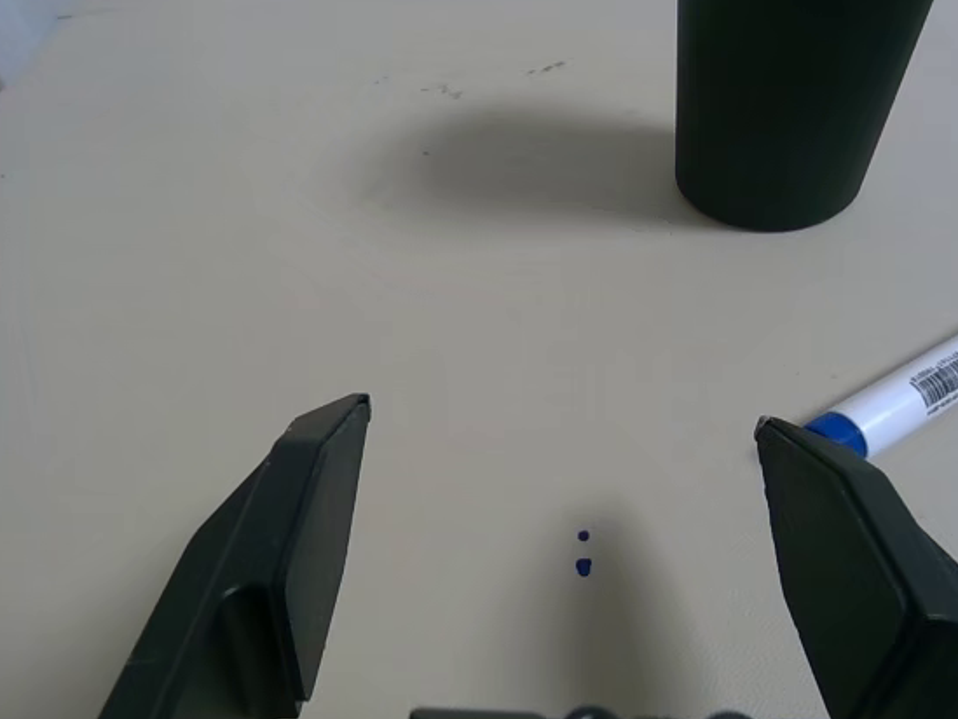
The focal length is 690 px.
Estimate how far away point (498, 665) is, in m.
0.140
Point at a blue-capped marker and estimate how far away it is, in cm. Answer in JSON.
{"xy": [950, 381], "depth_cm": 16.8}
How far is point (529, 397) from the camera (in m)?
0.187
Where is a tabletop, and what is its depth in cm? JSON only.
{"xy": [157, 203], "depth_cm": 28.8}
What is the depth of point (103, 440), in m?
0.198
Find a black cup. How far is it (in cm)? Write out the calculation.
Pixel: (793, 88)
Opposite edges: (677, 102), (892, 102)
Size in the image = 892 - 677 = 215 px
Actual size ≈ 6.2 cm
Distance = focal length · actual size / size in the image = 690 · 6.2 / 215 = 19.9 cm
